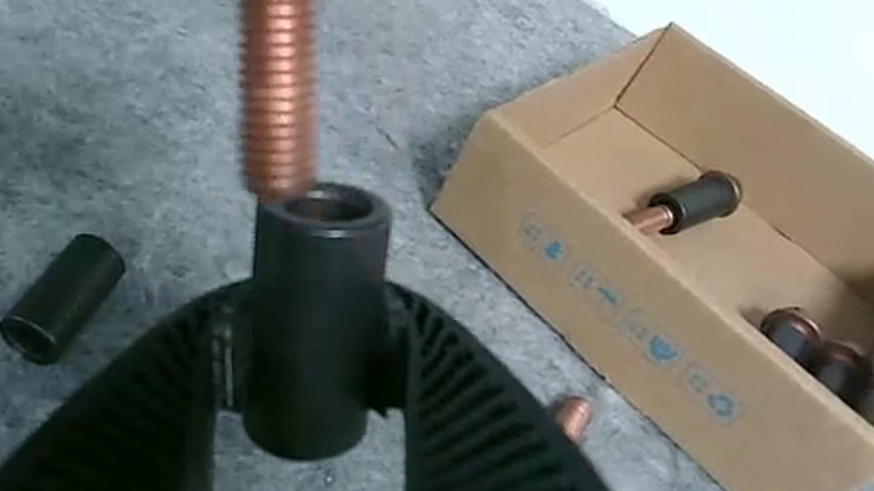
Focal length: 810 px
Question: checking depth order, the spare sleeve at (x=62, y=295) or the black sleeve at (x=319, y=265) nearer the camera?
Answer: The black sleeve.

